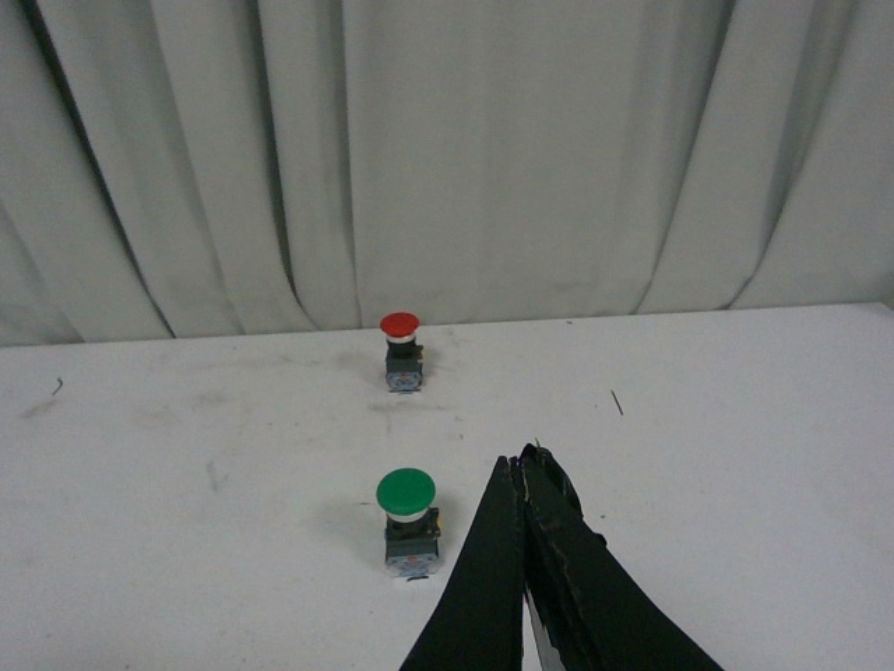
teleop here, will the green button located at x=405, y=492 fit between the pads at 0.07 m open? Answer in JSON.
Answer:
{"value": true}
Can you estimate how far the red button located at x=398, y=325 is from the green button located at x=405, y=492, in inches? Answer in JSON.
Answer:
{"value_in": 9.0}
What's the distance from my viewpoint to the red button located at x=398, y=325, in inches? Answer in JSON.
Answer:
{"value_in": 22.3}
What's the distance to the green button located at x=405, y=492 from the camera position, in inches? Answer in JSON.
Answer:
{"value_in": 14.7}
